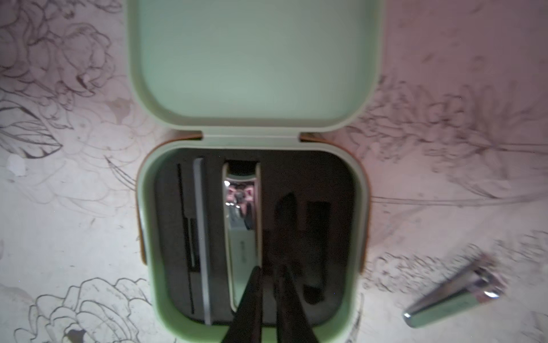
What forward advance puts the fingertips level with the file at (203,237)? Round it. 0.01 meters
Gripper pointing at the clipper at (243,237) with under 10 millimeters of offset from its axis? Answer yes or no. No
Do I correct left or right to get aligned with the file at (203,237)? Left
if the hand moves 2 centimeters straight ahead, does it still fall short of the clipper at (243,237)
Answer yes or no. No
